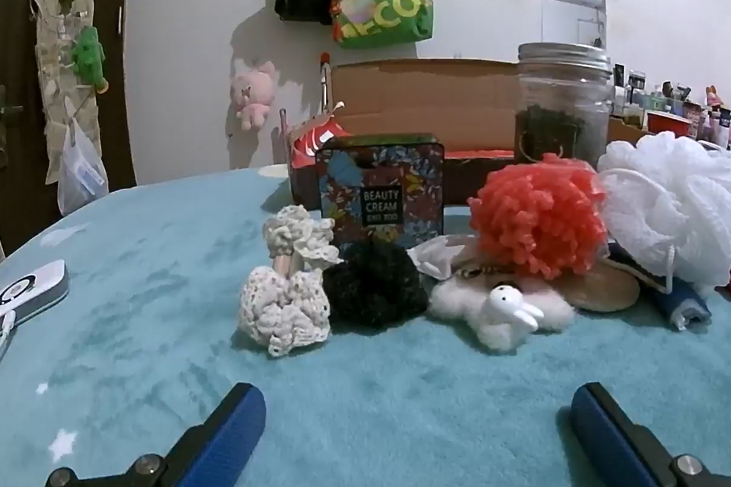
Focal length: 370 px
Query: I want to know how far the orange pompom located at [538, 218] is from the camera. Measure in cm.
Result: Looks like 13 centimeters.
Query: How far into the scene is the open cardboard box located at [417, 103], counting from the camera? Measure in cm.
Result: It's roughly 48 centimeters from the lens.
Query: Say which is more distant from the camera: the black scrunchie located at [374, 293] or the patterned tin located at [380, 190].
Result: My answer is the patterned tin.
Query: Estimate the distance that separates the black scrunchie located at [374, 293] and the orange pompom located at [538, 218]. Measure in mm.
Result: Close to 69 millimeters.
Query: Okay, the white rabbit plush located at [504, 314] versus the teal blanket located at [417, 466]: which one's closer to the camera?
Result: The teal blanket is closest.
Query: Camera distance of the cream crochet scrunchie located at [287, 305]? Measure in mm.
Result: 136 millimeters.
